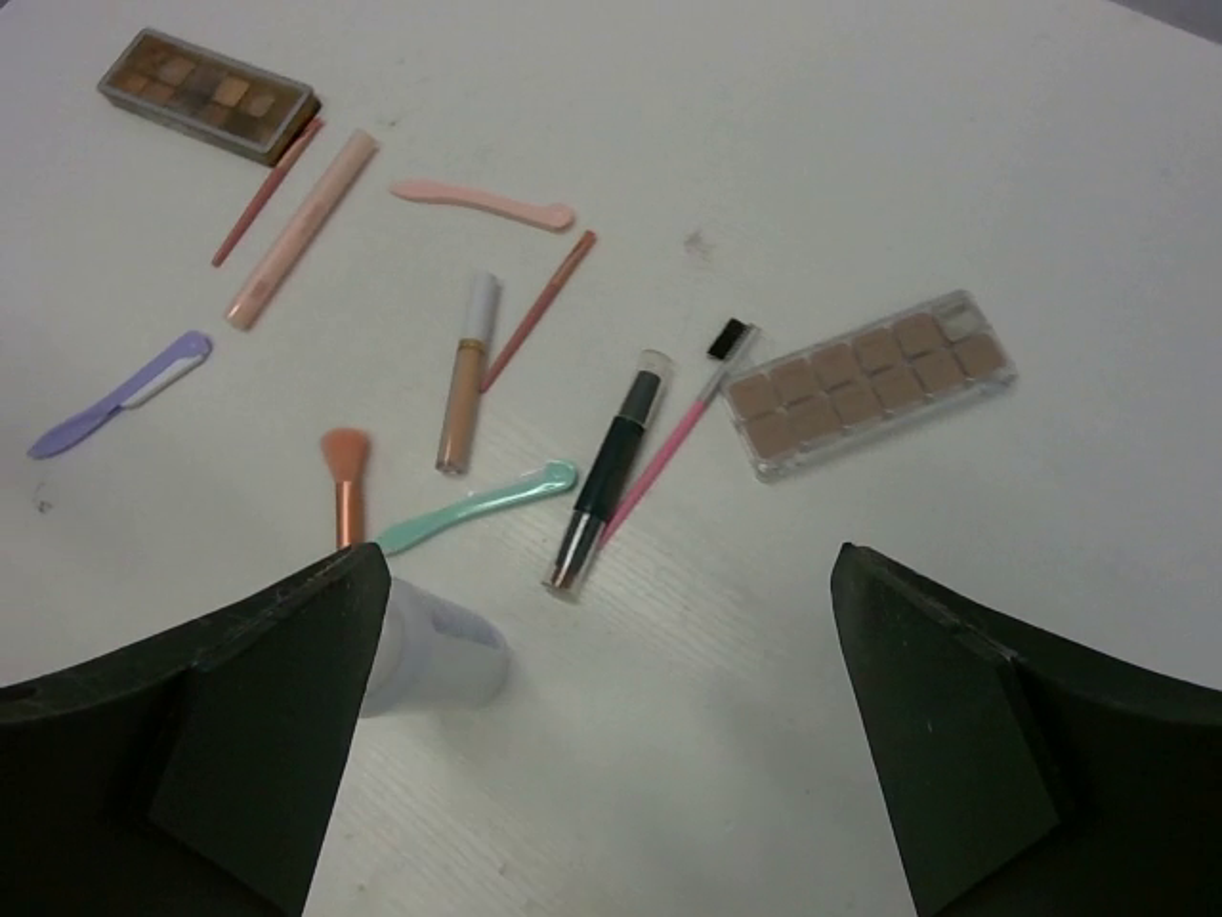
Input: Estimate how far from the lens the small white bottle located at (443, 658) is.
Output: 247 mm
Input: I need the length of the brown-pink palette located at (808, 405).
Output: 129 mm
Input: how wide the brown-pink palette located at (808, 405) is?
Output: 50 mm
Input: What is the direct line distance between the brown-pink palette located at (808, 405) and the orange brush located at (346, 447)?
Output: 220 mm
